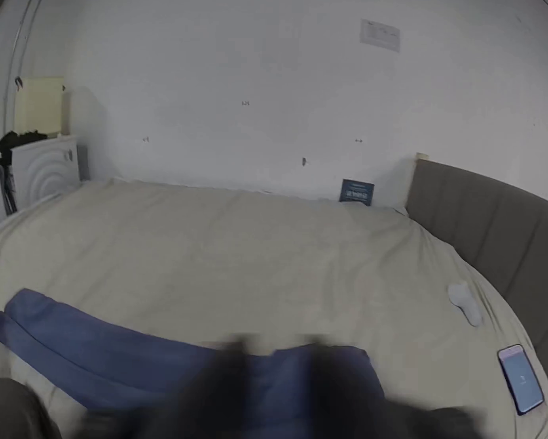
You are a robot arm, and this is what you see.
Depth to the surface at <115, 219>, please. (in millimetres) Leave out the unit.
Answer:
655
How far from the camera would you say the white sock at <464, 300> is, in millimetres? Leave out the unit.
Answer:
365
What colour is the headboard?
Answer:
The headboard is grey.
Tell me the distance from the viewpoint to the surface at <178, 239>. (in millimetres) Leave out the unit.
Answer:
573
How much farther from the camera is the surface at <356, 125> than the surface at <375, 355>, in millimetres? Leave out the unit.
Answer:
783
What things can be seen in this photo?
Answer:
A bed with a pale sheet and a grey headboard, some blue fabric, a phone, a small white item, a small dark card or booklet, and a white cabinet-like object by the wall.
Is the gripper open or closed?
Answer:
Unclear, too blurry to tell
